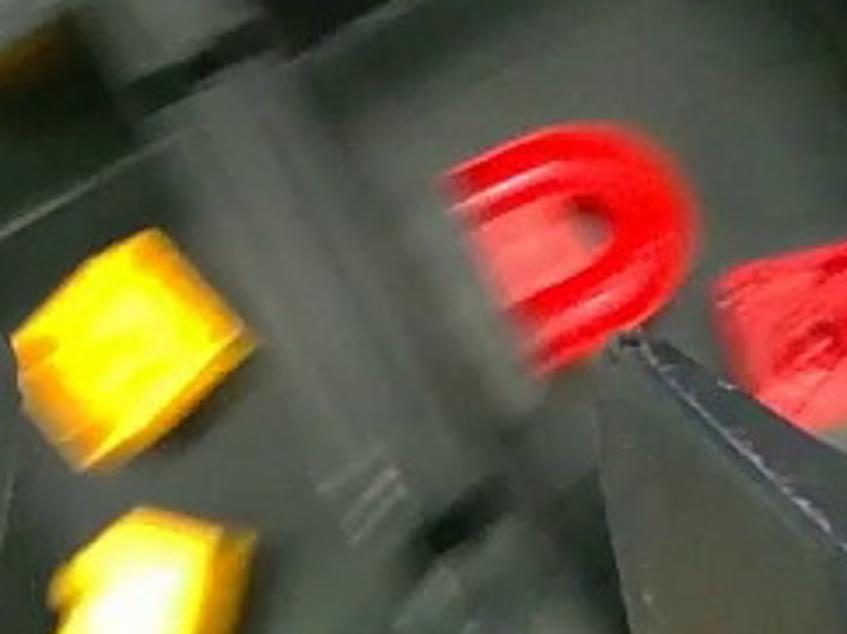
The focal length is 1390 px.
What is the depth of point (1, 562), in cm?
30.0
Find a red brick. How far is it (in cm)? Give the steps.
Position in the image: (565, 239)
Edges: (488, 279), (683, 181)
Apparent size = sqrt((683 - 488)**2 + (279 - 181)**2) = 218 px
Real size ~ 4.5 cm
Distance = focal length * real size / apparent size = 1390 * 4.5 / 218 = 28.7 cm
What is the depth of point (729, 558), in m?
0.101
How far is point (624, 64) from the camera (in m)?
0.298
